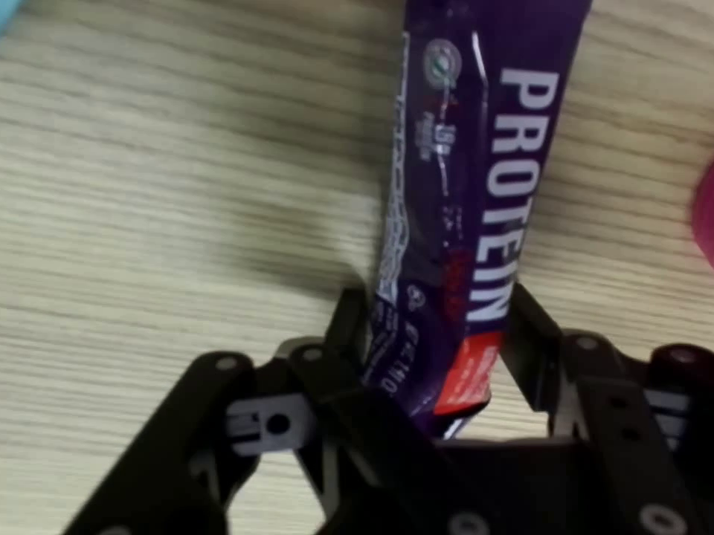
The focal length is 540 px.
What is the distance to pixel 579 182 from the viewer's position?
0.153 meters

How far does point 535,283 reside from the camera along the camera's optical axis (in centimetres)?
17.1

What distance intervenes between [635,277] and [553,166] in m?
0.052

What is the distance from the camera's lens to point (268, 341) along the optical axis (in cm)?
17.0

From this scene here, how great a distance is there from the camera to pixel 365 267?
0.522 feet

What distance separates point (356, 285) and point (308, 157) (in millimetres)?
43

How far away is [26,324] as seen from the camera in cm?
15.5

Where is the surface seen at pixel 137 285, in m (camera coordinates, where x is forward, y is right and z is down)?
(0.153, -0.063, 0.005)

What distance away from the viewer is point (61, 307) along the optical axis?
0.503ft

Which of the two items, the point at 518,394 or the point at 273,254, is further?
the point at 518,394

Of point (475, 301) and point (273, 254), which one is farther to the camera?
point (273, 254)

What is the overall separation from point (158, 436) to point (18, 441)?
12.1 cm

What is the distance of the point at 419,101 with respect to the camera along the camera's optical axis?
0.115m

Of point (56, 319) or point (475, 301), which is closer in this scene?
point (475, 301)

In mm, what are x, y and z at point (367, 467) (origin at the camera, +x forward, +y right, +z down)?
(82, 2, 30)

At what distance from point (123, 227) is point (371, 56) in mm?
78

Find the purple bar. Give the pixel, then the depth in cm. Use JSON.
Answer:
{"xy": [459, 208], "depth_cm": 12.1}

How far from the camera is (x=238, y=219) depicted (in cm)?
14.5
